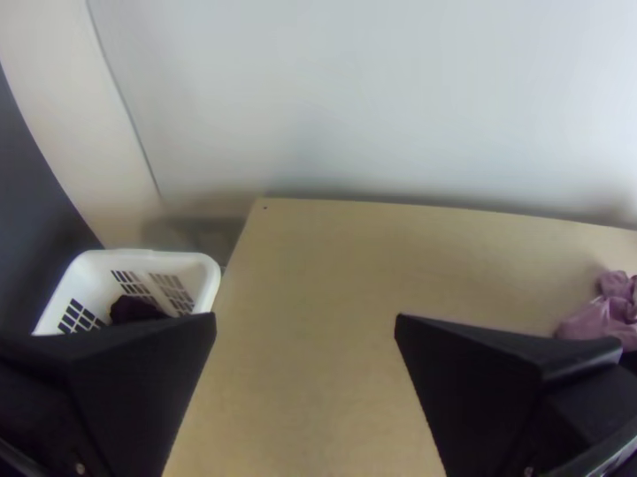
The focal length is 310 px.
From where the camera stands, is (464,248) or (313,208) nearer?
(464,248)

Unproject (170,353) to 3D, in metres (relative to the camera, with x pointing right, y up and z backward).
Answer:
(-0.040, -0.032, -0.072)

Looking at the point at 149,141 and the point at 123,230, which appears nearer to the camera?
the point at 149,141

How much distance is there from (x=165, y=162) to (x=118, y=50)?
31.9cm

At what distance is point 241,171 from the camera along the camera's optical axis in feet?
2.199

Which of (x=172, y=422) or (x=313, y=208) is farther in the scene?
(x=313, y=208)

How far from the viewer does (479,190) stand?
577mm

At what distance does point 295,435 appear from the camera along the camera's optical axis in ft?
0.907

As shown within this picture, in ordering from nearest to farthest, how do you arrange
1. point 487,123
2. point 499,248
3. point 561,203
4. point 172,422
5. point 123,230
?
1. point 172,422
2. point 499,248
3. point 487,123
4. point 561,203
5. point 123,230

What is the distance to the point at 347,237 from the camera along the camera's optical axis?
1.532ft

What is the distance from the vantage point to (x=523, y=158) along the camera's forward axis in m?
0.501

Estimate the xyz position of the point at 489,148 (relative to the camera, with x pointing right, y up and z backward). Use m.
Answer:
(0.333, 0.175, -0.508)

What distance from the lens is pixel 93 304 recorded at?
0.537 m

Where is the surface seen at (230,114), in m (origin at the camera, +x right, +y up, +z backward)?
(-0.176, 0.253, -0.565)

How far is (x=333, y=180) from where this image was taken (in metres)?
0.640

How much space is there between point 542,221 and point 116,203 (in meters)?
1.173

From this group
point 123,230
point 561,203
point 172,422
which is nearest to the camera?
point 172,422

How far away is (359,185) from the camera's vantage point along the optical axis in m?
0.634

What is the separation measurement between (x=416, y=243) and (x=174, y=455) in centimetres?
43.7

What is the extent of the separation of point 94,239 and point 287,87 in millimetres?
1112

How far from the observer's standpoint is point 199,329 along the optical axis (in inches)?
3.61

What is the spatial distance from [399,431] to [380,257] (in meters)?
0.241

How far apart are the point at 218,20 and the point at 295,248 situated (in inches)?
17.03
